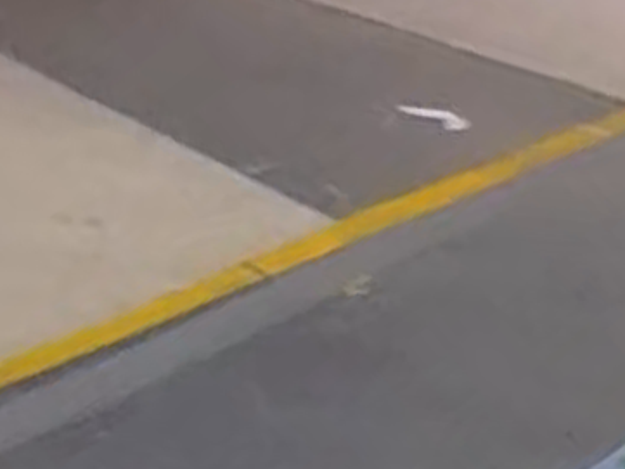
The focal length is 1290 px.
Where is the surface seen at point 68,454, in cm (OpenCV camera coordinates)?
(-43.1, 39.0, 236.0)

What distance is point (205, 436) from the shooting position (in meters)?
2.332

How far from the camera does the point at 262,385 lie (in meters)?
2.382

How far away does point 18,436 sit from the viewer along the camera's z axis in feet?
7.955

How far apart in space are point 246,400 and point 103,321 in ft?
1.990

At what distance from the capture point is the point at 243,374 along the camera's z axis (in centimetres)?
241.3

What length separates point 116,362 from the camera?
8.938 feet

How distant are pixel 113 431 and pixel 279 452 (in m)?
0.314

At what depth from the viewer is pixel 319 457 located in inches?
90.89

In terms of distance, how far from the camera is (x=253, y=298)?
2.942 meters

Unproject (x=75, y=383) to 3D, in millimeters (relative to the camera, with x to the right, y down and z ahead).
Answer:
(-467, 294, 2624)

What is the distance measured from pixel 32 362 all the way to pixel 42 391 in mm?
227

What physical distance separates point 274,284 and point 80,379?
53.7 cm

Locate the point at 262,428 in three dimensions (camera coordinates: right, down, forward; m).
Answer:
(-0.087, 0.344, 2.322)

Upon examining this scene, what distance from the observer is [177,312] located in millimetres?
2876

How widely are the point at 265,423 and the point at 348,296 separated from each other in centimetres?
70.7

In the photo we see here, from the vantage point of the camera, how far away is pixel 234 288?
2957 millimetres
